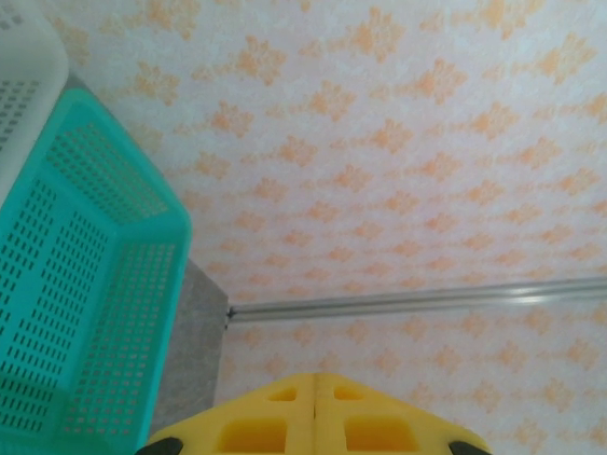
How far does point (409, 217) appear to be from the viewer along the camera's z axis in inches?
26.82

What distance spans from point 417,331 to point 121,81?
0.727m

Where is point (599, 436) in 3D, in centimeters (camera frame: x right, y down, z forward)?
(51.6, 36.3, 71.7)

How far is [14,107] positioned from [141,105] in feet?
0.469

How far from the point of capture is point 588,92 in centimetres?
46.2

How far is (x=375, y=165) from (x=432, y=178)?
8.7 centimetres

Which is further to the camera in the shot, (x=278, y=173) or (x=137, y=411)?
(x=278, y=173)

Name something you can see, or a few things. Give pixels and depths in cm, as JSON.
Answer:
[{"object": "wallpaper", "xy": [454, 138], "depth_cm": 53.0}]

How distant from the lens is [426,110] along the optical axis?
0.495 m

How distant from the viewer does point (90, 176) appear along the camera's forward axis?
1.733 ft

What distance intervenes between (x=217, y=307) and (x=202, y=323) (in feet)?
0.244

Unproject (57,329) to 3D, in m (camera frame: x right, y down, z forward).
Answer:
(-0.289, 0.120, 0.496)

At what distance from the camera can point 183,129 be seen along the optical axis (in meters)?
0.536

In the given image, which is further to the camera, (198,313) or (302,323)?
(302,323)

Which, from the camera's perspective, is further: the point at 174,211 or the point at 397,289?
the point at 397,289

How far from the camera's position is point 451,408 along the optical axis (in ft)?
2.639

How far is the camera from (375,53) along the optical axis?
43.5 centimetres

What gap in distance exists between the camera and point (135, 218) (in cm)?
60.3
